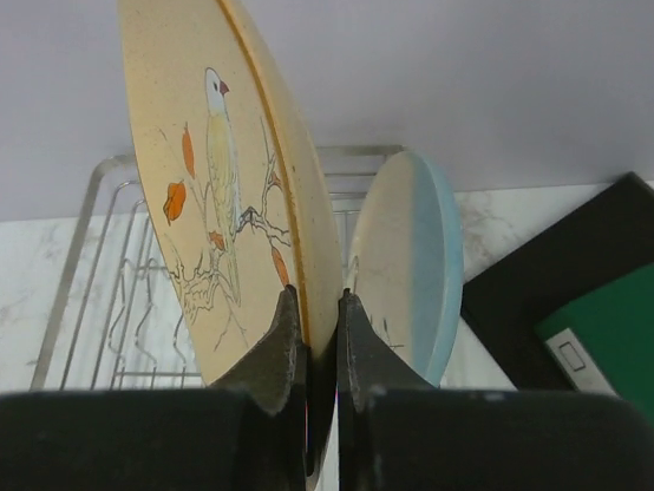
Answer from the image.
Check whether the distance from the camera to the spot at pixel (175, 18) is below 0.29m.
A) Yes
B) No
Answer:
A
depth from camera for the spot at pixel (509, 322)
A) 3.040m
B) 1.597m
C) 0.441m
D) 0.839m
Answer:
C
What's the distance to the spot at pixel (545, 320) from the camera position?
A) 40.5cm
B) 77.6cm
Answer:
A
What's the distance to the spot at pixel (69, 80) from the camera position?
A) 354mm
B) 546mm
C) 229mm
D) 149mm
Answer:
A
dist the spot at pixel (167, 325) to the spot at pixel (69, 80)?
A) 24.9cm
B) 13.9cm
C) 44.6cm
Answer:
A
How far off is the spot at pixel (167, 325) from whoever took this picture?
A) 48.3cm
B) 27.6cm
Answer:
A
